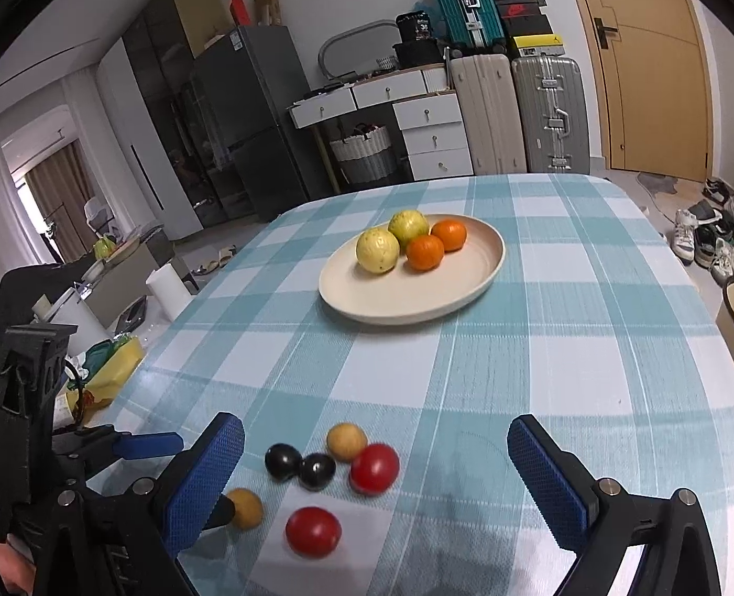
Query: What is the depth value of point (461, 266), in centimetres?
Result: about 32.3 cm
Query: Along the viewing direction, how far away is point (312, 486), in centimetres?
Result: about 17.2 cm
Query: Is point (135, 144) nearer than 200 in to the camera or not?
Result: yep
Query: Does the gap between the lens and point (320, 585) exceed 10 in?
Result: nope
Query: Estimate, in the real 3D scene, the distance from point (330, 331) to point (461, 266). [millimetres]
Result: about 149 mm
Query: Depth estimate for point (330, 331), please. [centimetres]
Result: about 30.8 cm
